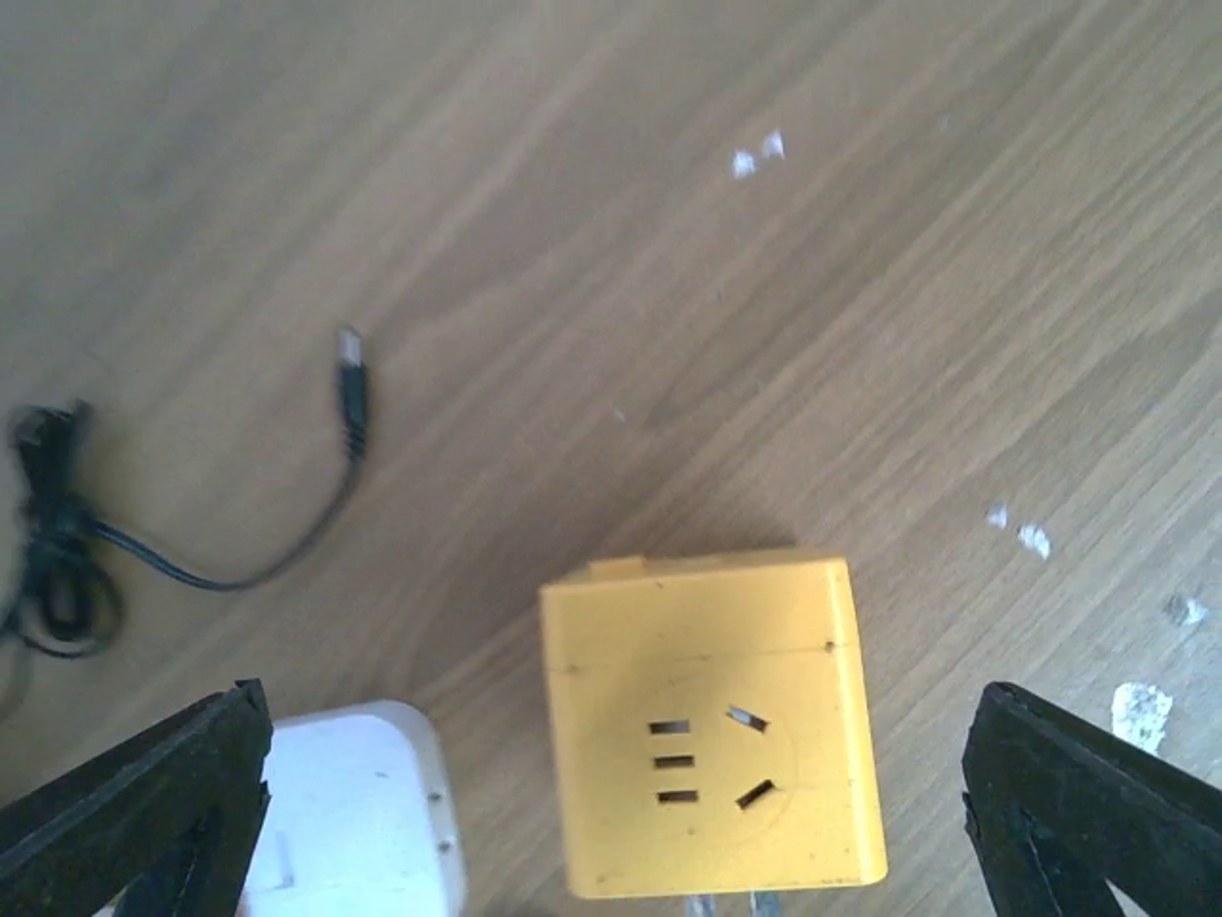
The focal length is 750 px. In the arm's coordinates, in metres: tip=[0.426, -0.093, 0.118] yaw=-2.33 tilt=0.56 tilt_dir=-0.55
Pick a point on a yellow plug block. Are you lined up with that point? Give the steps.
Yellow plug block: at (711, 721)
Where the gripper would land: (645, 673)
Gap right in the image ≈ 0.011 m
Gap up in the image ≈ -0.009 m
Image right, in the arm's axes = (cos(yaw), sin(yaw)) = (cos(-2.33), sin(-2.33)) = (-0.688, -0.725)
Image up, in the arm's axes = (-sin(yaw), cos(yaw)) = (0.725, -0.688)
Move = gap right · image right + gap up · image up = 0.011 · (-0.688, -0.725) + (-0.009) · (0.725, -0.688) = (-0.014, -0.002) m
Goal = tip + move = (0.426, -0.093) + (-0.014, -0.002) = (0.412, -0.095) m
Length of the move = √((-0.014)² + (-0.002)²) = 0.014 m
Lined up (within 0.02 m)? 0.014 < 0.02, so yes
